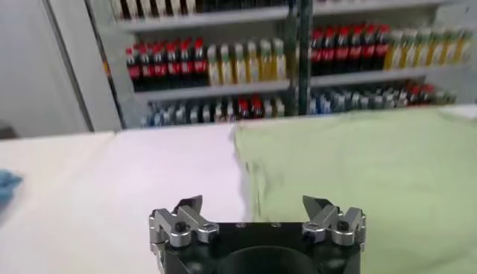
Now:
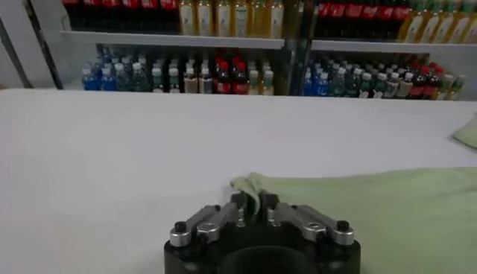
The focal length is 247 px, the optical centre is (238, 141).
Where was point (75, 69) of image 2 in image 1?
[135, 121]
